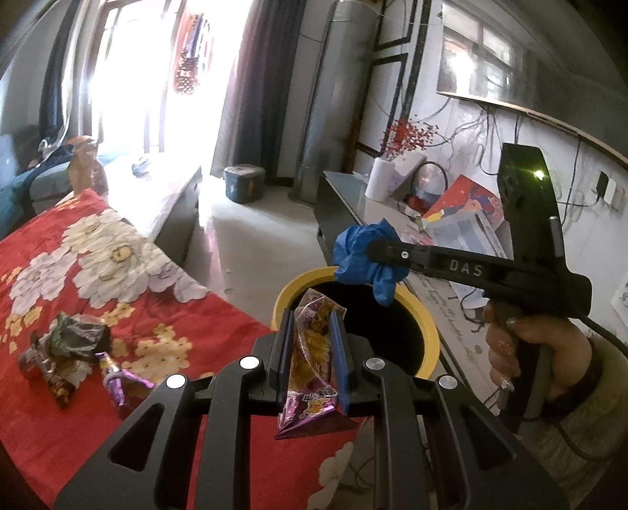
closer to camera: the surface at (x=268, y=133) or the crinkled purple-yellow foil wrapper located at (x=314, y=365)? That would be the crinkled purple-yellow foil wrapper located at (x=314, y=365).
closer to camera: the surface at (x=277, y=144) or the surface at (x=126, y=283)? That would be the surface at (x=126, y=283).
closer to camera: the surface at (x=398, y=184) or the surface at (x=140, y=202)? That would be the surface at (x=140, y=202).
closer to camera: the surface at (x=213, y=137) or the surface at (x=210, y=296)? That would be the surface at (x=210, y=296).
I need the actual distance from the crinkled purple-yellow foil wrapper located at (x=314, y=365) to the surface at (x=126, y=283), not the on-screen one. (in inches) Roughly 11.0 in in a straight line.
